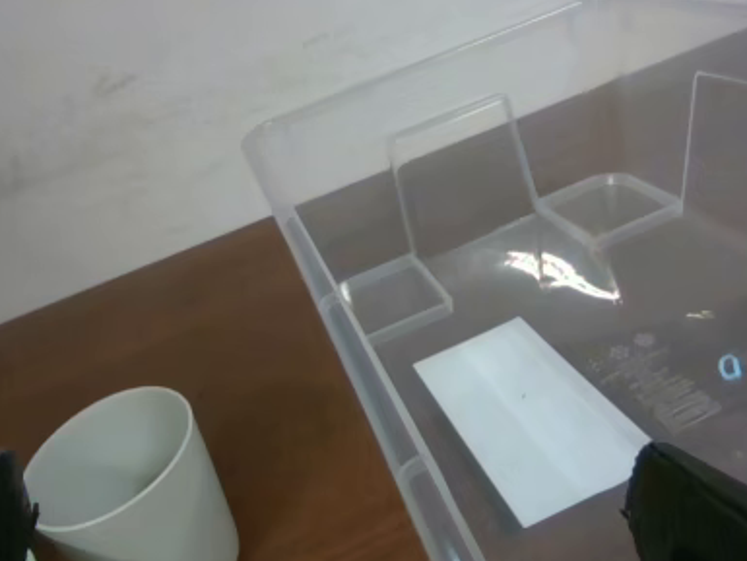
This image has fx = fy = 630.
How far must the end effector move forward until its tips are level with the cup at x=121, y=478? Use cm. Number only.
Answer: 15.9
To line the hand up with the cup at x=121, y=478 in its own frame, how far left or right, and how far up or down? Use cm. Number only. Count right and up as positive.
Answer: (-10.5, -16.1)
